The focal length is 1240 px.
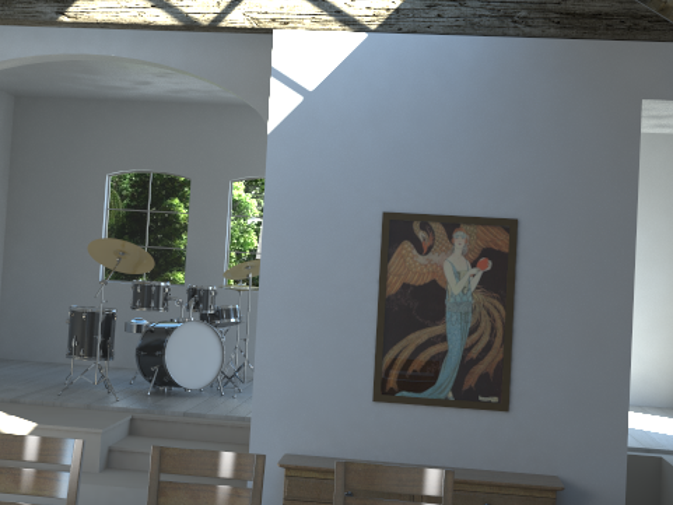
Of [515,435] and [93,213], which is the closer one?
[515,435]

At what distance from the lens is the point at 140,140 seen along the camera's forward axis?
44.5 ft

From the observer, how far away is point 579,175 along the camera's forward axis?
270 inches

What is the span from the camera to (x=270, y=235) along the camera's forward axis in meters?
6.97

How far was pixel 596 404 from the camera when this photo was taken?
6.83 meters

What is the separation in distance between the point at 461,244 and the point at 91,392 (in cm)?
518

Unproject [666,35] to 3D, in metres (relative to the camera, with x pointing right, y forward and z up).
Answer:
(1.79, 6.84, 1.18)

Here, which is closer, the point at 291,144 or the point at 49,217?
the point at 291,144

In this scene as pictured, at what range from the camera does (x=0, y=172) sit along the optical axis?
44.0ft

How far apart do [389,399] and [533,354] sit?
2.68 ft

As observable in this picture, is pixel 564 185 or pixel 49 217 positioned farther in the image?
pixel 49 217

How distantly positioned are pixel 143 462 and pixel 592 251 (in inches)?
160

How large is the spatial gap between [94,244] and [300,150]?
14.7 ft

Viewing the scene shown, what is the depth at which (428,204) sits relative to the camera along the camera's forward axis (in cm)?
691

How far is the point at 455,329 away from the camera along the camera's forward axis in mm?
6887

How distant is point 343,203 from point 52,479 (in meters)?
2.55

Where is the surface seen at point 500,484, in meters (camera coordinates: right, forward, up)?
(0.83, 6.50, -1.19)

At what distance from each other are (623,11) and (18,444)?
13.1 feet

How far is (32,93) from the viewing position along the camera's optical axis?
13.3 meters

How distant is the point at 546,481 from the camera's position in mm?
6616

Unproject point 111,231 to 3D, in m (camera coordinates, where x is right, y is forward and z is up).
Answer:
(-2.51, 13.68, 0.23)
